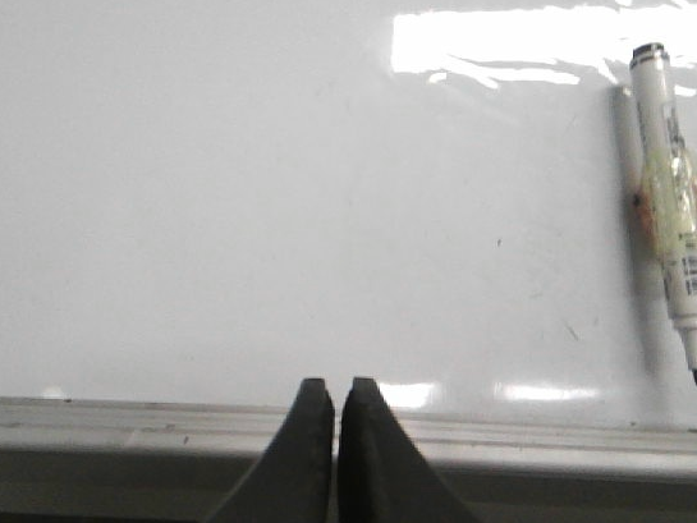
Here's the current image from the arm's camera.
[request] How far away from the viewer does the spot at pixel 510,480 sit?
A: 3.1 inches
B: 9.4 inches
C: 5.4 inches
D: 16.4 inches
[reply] B
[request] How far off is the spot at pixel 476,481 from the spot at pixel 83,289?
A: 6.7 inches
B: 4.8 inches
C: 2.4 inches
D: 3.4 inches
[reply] A
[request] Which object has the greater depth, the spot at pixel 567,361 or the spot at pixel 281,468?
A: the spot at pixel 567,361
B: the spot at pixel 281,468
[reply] A
